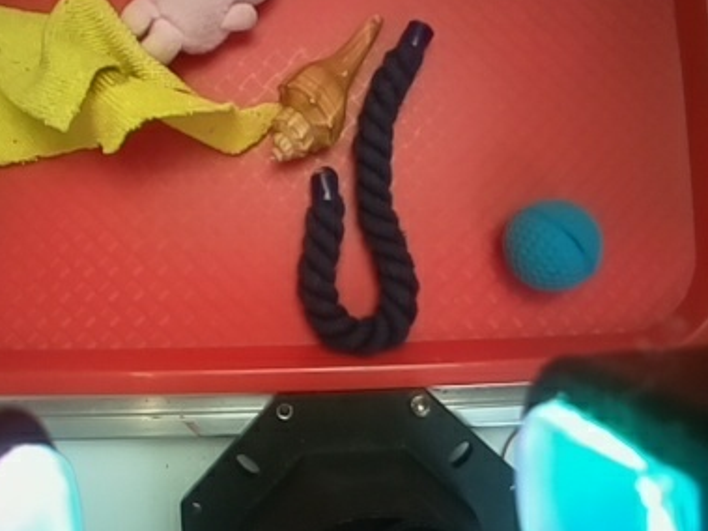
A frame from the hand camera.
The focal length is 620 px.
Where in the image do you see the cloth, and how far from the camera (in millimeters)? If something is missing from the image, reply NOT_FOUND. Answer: (19, 83), 265 mm
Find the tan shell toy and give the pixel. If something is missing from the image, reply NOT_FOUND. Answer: (325, 86)
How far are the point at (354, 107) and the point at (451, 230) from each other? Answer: 75 mm
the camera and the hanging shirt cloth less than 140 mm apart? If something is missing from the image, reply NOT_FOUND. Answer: NOT_FOUND
